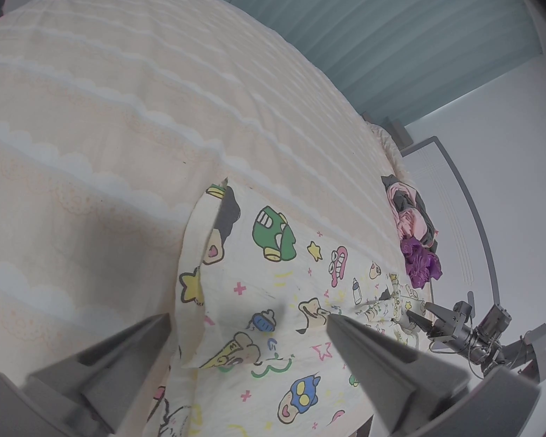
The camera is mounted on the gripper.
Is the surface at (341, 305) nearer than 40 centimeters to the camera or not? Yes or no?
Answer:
yes
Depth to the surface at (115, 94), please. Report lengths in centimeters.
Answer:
It's 10.3 centimeters away.
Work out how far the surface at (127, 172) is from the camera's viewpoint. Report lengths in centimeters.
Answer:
The camera is 9.6 centimeters from the surface at (127, 172).
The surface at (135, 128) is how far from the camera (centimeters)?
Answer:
About 10.8 centimeters from the camera.
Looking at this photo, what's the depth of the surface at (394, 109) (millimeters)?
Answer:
1400 millimeters, roughly.
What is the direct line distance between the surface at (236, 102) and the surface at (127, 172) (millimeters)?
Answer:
171 millimeters
